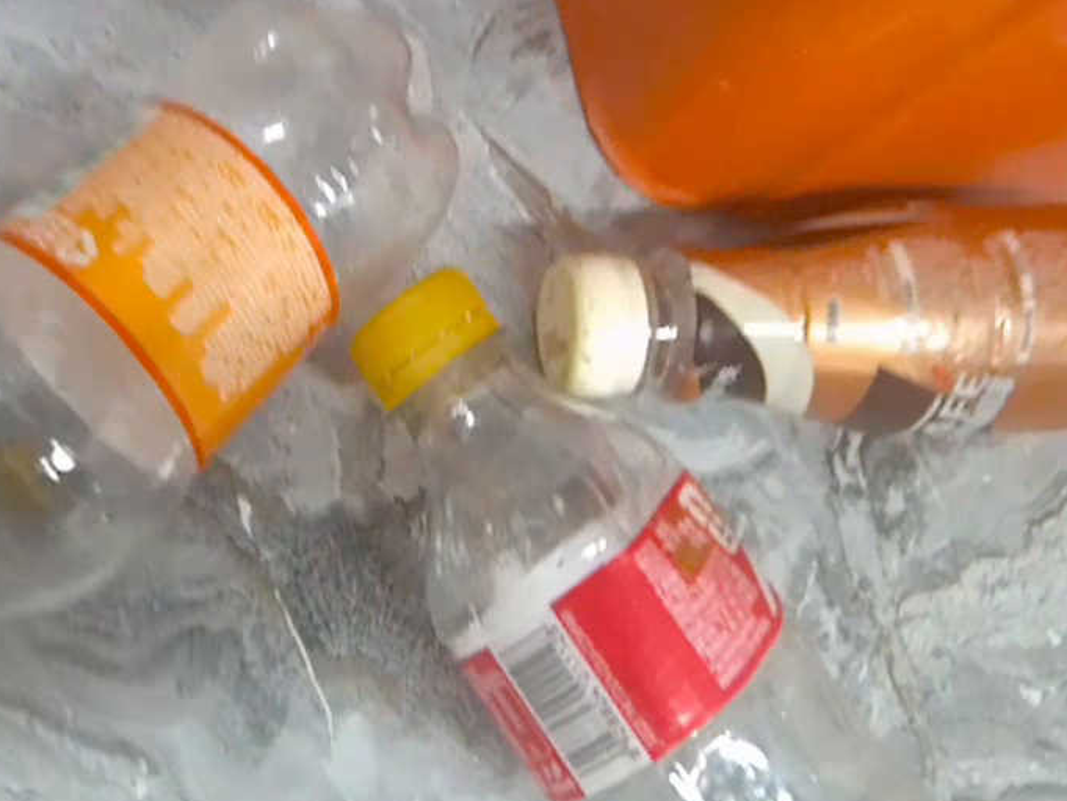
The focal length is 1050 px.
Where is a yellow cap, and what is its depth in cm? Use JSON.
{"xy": [431, 328], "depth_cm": 21.2}
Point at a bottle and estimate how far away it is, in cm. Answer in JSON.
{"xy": [35, 400], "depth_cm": 17.2}
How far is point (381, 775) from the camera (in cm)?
22.2
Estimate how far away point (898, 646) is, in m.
0.28
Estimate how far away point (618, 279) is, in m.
0.25
